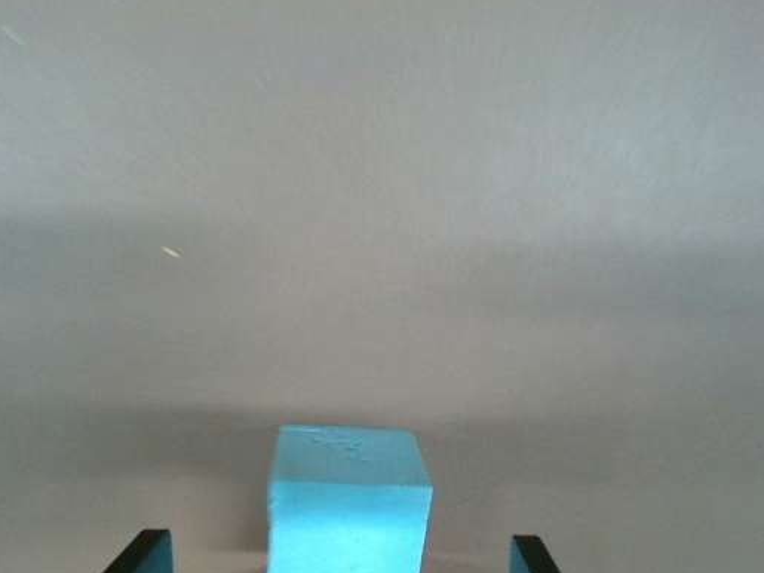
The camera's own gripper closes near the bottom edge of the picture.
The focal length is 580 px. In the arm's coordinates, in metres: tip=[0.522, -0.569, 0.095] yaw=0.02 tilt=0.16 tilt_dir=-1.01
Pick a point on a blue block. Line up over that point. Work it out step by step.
Blue block: at (349, 490)
Going straight down, the gripper lands at: (339, 490)
Error right in the image ≈ 0.004 m
Error up in the image ≈ 0.000 m
Image right, in the arm's axes = (cos(yaw), sin(yaw)) = (cos(0.02), sin(0.02)) = (1.000, 0.020)
Image up, in the arm's axes = (-sin(yaw), cos(yaw)) = (-0.020, 1.000)
Move = error right · image right + error up · image up = 0.004 · (1.000, 0.020) + 0.000 · (-0.020, 1.000) = (0.004, 0.000) m
Target = tip + move = (0.522, -0.569) + (0.004, 0.000) = (0.526, -0.569) m
Length of the move = √(0.004² + 0.000²) = 0.004 m
Lined up before the move (within 0.02 m)? 0.004 < 0.02, so yes
